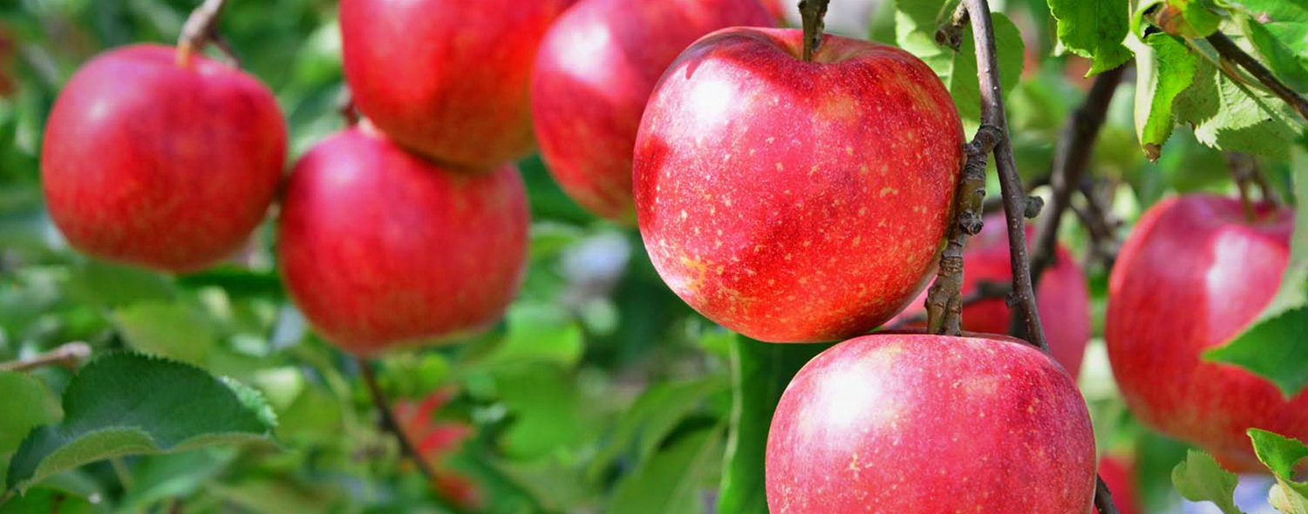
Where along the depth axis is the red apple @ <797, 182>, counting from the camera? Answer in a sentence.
Along the camera's viewing axis, the red apple @ <797, 182> is 50.0 centimetres out.
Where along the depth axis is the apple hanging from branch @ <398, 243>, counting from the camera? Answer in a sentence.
Along the camera's viewing axis, the apple hanging from branch @ <398, 243> is 75.1 centimetres out.
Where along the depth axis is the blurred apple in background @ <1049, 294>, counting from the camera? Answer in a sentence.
Along the camera's viewing axis, the blurred apple in background @ <1049, 294> is 69.7 centimetres out.
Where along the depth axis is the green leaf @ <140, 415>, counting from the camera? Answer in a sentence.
Along the camera's viewing axis, the green leaf @ <140, 415> is 58.3 centimetres out.
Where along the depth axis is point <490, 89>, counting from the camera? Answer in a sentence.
Along the camera's viewing axis, point <490, 89> is 68.6 centimetres out.
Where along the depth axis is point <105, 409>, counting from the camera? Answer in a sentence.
Along the camera's viewing axis, point <105, 409> is 58.6 centimetres out.
